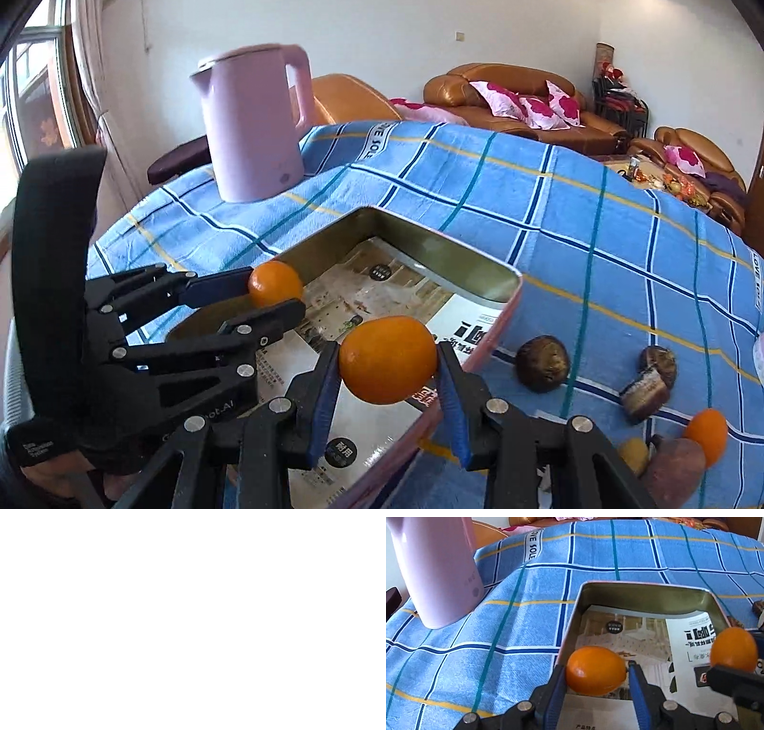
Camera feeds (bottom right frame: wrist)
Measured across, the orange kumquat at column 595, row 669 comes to 38 mm.
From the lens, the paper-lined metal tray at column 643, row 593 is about 201 mm away.
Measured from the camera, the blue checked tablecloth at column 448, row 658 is 173 mm away.
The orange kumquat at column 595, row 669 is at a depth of 108 mm.
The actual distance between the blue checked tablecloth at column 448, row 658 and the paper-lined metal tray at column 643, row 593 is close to 243 mm.
